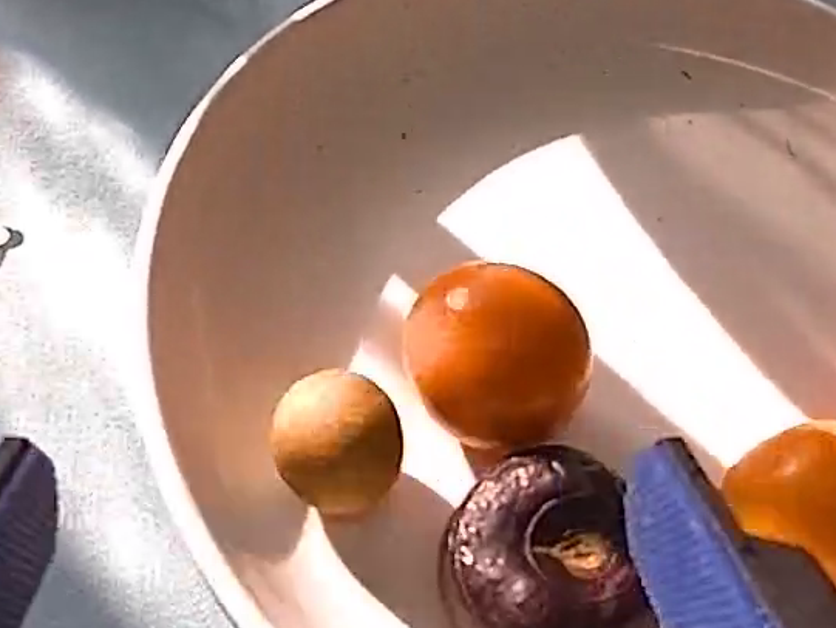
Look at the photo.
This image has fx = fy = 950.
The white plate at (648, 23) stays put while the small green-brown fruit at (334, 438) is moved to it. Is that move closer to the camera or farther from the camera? farther
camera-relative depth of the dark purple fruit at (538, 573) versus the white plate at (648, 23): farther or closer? closer
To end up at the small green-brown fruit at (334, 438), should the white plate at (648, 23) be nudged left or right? left
